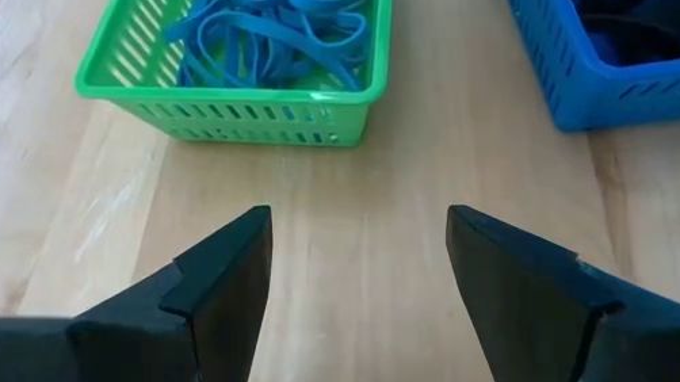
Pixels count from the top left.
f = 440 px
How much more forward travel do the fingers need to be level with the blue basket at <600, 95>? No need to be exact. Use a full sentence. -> The blue basket at <600, 95> lies ahead of the gripper tips, along the gripper axis, by 2 in.
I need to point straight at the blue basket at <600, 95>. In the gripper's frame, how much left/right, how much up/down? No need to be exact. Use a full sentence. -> Move the gripper 3 in to the right and 1 in up.
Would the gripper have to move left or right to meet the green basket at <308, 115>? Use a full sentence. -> The lateral correction needed for the green basket at <308, 115> is to the left.
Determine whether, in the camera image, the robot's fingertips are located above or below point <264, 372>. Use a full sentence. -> In the camera image, the robot's fingertips are above point <264, 372>.
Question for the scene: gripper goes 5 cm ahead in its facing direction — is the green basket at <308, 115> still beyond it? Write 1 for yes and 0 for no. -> 1
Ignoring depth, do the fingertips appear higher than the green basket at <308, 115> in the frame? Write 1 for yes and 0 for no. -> 0.
